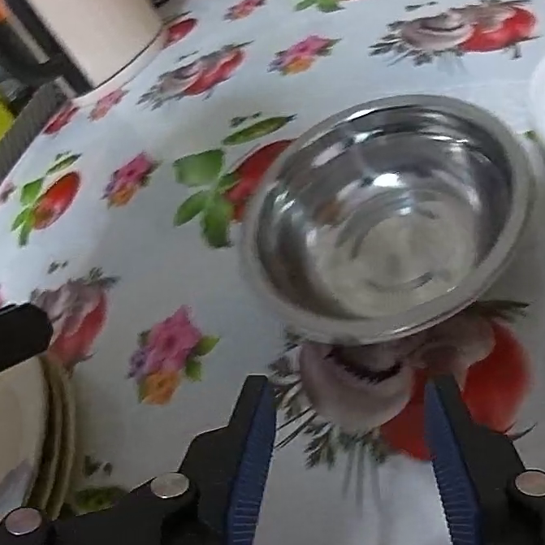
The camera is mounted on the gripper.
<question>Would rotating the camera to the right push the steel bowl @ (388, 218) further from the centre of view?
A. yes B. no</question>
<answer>B. no</answer>
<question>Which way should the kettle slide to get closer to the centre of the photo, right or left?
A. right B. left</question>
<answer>A. right</answer>
